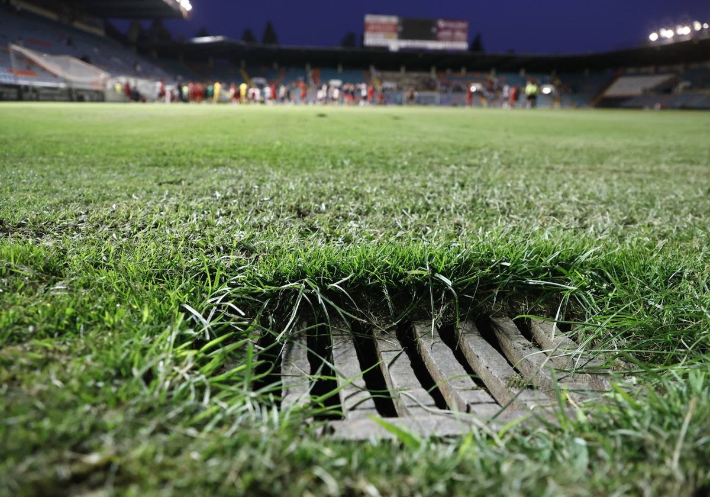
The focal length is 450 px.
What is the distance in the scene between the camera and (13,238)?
5.87 feet

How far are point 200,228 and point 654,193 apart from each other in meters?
3.38

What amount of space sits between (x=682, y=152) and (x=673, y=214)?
5.24 m

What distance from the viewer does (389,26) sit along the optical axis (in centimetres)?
5253

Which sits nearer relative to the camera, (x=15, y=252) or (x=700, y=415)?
(x=700, y=415)

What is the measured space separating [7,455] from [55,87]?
85.3 ft

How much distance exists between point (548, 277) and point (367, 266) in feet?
2.35

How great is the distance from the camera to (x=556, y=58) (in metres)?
48.3

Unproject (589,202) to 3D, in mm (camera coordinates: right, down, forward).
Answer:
(1601, -318, 3068)

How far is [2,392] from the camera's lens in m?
0.92

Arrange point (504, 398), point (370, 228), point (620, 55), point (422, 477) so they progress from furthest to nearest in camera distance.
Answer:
point (620, 55)
point (370, 228)
point (504, 398)
point (422, 477)

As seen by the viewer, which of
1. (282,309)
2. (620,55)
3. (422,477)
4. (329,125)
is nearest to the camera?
(422,477)

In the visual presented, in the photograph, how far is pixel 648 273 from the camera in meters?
1.70

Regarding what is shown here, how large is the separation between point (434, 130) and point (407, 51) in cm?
4645

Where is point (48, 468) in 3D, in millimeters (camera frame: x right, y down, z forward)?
(-512, 369, 750)

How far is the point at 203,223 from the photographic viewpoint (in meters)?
2.12

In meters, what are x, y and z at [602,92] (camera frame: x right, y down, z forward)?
(27.12, -17.11, 49.22)

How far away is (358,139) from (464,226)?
493 centimetres

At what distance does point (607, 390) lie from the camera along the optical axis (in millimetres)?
1193

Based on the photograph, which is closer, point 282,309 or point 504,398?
point 504,398

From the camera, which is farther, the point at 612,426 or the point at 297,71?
the point at 297,71

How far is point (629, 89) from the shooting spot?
45312mm

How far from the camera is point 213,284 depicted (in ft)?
5.08
